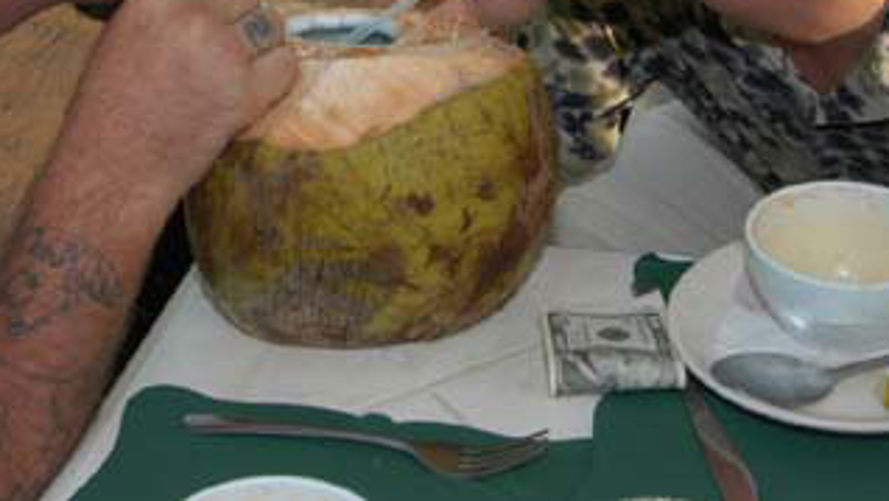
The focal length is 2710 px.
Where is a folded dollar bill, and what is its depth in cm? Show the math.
Position in the image: (608, 351)
Opposite edges: (546, 345), (680, 359)
Size in the image = √((680 - 546)² + (359 - 345)²) = 135 px
Real size ≈ 6.5 cm
Depth = focal length × real size / size in the image = 2710 × 6.5 / 135 = 130.5 cm
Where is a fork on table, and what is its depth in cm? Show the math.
Position in the image: (415, 446)
Opposite edges: (183, 421), (543, 454)
Size in the image = √((543 - 183)² + (454 - 421)²) = 362 px
Real size ≈ 16.5 cm
Depth = focal length × real size / size in the image = 2710 × 16.5 / 362 = 123.5 cm
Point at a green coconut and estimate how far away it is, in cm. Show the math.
Position in the image: (381, 194)
Opposite edges: (208, 292), (546, 99)
Size in the image = √((546 - 208)² + (292 - 99)²) = 389 px
Real size ≈ 18.7 cm
Depth = focal length × real size / size in the image = 2710 × 18.7 / 389 = 130.3 cm
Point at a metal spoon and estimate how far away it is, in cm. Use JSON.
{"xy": [809, 373], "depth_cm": 126.0}
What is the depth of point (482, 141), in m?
1.294
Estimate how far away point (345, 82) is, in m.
1.323
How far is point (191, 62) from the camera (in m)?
1.331
